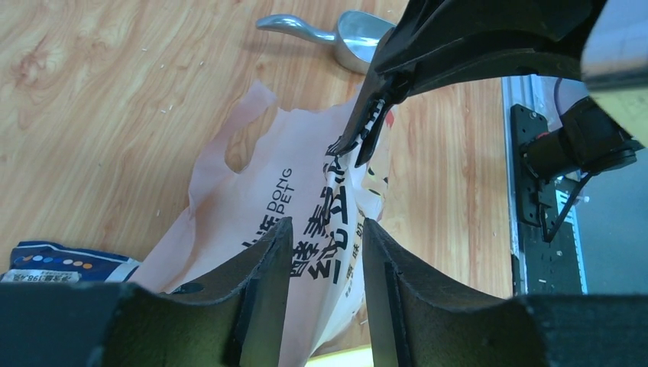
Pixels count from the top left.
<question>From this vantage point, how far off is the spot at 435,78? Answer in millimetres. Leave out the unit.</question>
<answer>168</answer>
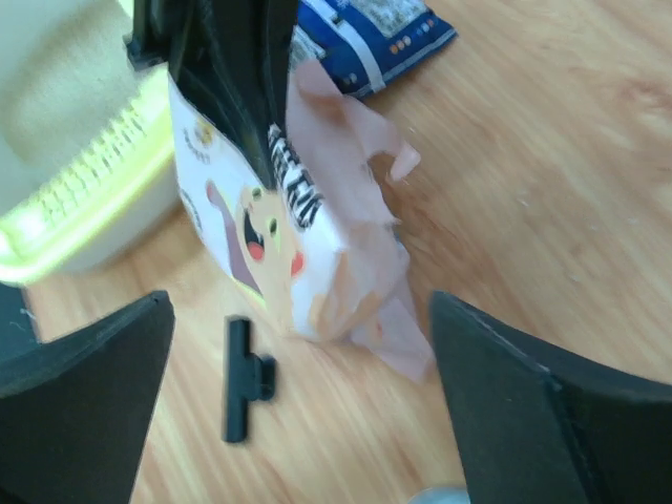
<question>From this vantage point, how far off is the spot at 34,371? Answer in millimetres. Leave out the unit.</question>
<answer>73</answer>
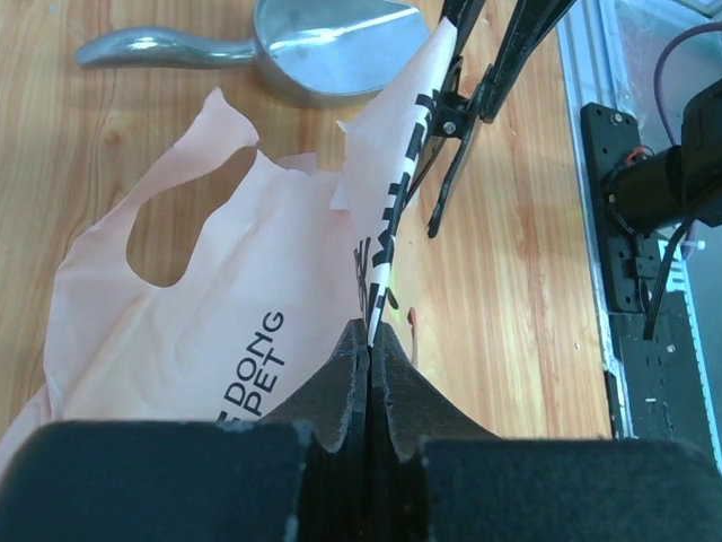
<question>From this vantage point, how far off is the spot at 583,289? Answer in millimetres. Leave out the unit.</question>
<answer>405</answer>
